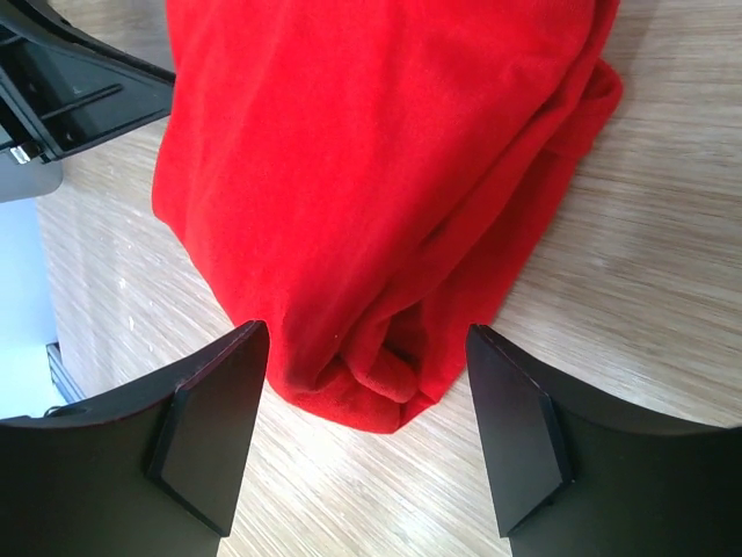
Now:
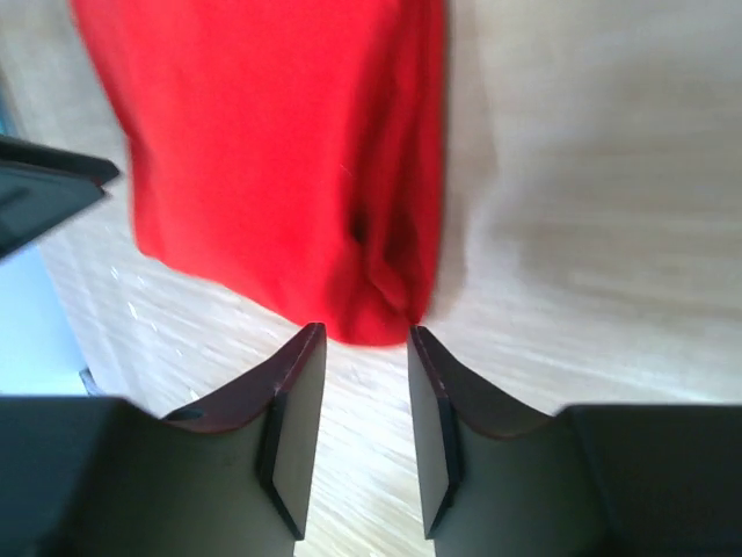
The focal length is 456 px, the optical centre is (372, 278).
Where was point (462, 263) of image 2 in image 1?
hidden
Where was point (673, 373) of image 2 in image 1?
out of view
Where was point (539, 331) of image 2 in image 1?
hidden
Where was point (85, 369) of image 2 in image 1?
[54, 342]
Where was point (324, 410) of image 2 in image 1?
[315, 501]
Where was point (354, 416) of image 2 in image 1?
[346, 520]
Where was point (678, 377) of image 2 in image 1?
out of view
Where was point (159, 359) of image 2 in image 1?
hidden
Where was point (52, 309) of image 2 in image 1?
[36, 277]
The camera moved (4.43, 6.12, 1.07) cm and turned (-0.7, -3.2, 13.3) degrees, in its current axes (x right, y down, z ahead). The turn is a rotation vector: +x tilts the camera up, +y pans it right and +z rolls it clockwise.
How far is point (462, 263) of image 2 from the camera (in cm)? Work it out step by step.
In image 1: hidden, so can't triangulate
Depth by eye ≈ 17.5 cm
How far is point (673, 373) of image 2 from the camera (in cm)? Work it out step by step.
In image 1: out of view, so can't triangulate
Depth by eye ≈ 13.7 cm
